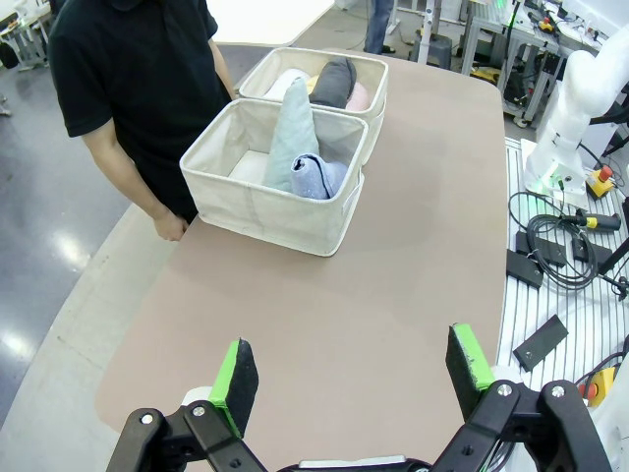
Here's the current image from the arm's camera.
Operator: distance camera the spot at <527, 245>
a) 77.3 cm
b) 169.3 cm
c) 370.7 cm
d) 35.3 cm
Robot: a
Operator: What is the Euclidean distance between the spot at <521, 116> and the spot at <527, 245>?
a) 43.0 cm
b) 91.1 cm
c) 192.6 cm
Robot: c
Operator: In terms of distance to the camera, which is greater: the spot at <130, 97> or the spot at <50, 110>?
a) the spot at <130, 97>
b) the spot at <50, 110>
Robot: b
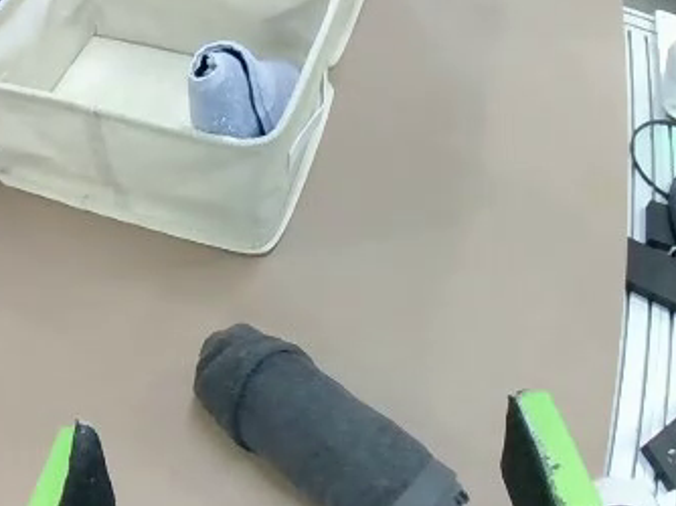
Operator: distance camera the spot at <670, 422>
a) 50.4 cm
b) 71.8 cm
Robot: b
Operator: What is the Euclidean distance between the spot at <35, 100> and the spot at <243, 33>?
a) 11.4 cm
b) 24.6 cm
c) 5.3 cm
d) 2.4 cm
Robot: b
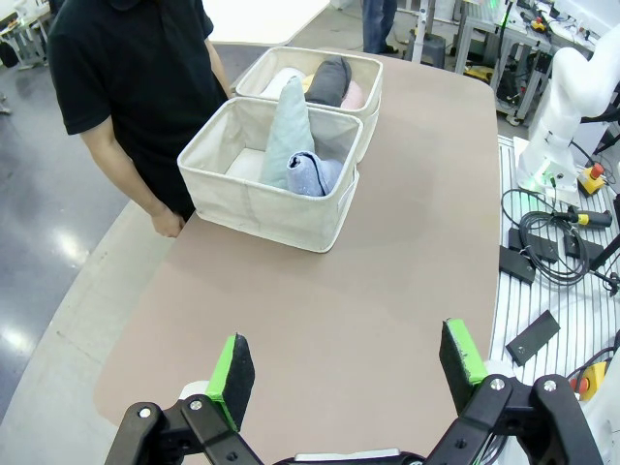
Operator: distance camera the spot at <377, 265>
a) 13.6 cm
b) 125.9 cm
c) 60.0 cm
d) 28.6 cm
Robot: c
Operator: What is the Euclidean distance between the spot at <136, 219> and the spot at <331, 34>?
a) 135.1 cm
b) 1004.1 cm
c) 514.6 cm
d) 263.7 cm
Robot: d
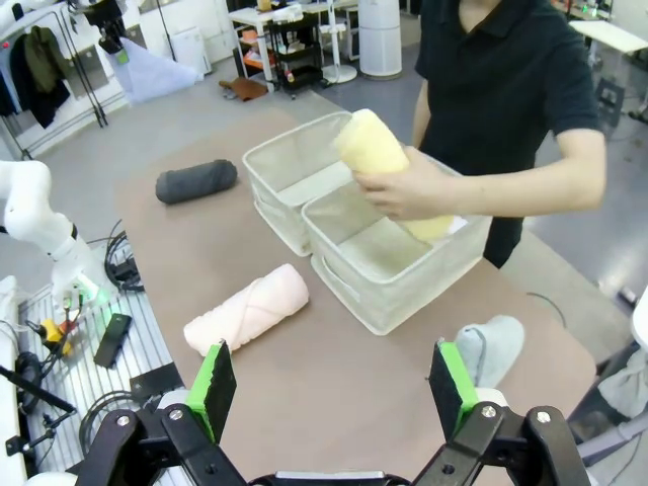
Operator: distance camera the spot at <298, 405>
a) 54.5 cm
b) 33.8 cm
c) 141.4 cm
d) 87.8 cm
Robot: a
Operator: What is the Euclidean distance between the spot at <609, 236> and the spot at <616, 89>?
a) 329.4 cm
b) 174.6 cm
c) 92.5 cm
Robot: b
